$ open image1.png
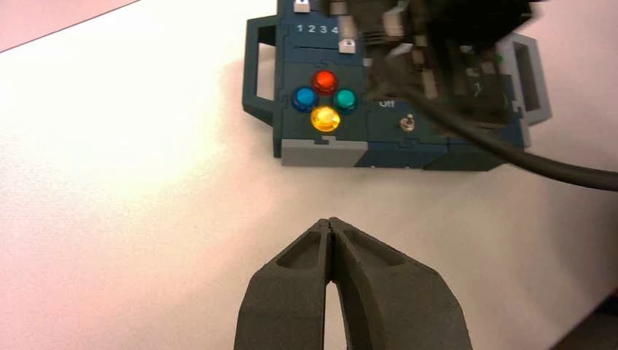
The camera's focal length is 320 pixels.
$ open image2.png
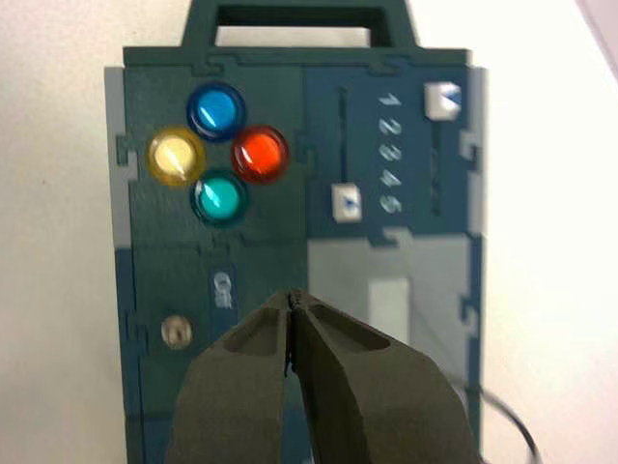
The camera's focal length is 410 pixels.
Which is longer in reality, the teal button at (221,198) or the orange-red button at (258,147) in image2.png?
orange-red button
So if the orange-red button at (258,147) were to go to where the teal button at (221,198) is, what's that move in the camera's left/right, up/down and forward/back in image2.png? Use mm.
20 to the left, 28 down, 1 forward
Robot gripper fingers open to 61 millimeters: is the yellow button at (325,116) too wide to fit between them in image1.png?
No.
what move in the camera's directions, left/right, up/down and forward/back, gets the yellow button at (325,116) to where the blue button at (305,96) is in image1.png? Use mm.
22 to the left, 24 up, 4 forward
